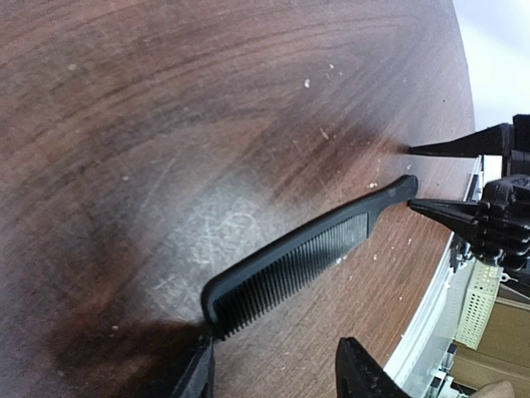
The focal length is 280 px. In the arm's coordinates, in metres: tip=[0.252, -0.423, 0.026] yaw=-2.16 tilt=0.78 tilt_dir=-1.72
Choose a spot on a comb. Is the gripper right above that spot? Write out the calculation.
Comb: pixel (254, 285)
Going straight down, the gripper lands at: (244, 331)
Offset right in the picture: about 0.006 m
Offset up in the picture: about 0.021 m
Picture right, in the arm's axes = (cos(yaw), sin(yaw)) = (cos(-2.16), sin(-2.16)) = (-0.556, -0.831)
Picture up, in the arm's axes = (-sin(yaw), cos(yaw)) = (0.831, -0.556)
Move = offset right * picture right + offset up * picture up = 0.006 * (-0.556, -0.831) + 0.021 * (0.831, -0.556) = (0.014, -0.017) m
Target = tip + move = (0.252, -0.423) + (0.014, -0.017) = (0.266, -0.440) m
Distance to move = sqrt(0.014^2 + (-0.017)^2) = 0.022 m
Lined up (within 0.02 m)? 0.022 >= 0.02, so no
